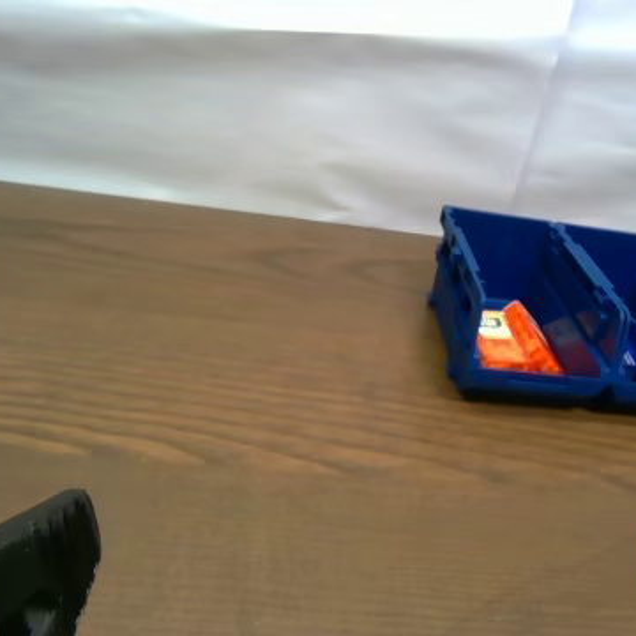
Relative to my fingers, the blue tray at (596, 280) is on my right.
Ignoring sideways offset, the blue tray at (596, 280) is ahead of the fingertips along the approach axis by 30.5 centimeters.
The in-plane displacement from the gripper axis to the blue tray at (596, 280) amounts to 14.2 centimeters right and 7.8 centimeters down.
